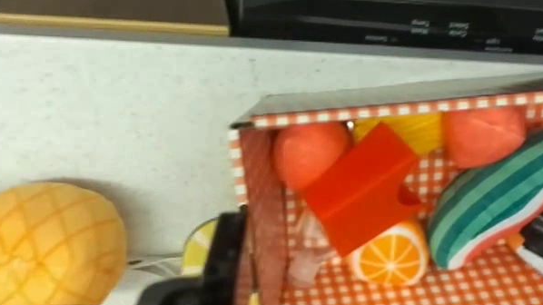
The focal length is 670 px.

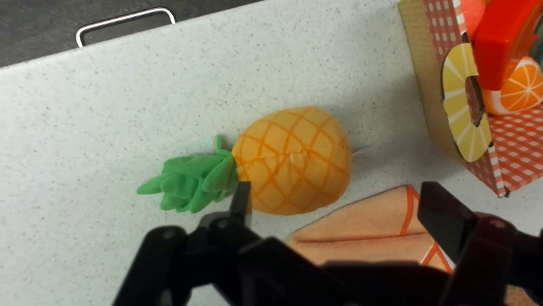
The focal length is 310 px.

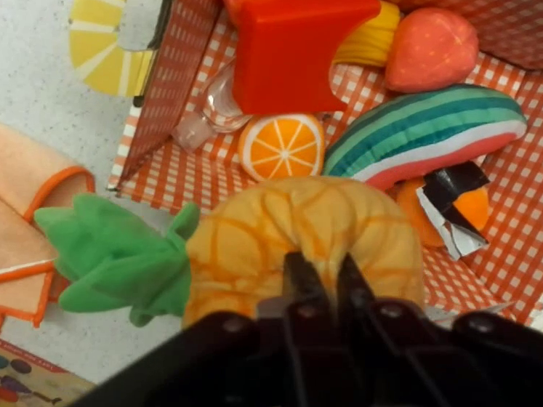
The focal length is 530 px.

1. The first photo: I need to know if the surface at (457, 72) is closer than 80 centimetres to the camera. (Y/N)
Y
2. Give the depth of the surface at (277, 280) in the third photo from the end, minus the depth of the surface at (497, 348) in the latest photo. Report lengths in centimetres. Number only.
31.9
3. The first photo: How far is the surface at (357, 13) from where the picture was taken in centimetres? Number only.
48.0
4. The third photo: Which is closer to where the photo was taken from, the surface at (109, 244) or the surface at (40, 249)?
surface at (109, 244)
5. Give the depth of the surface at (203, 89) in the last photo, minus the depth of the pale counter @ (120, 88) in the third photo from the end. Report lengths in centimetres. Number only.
-8.8
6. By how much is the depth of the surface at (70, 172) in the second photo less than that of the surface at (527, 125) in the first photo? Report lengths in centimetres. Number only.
19.6
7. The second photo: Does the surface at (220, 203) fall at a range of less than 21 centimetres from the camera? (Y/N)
N
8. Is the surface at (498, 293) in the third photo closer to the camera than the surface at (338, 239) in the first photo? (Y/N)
Y
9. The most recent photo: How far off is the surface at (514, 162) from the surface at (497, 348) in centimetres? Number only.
28.4
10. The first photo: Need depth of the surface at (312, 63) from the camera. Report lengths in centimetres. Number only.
43.0
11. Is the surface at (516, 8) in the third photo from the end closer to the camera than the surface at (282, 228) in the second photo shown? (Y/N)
N
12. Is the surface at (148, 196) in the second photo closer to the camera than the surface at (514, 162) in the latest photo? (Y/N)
Y
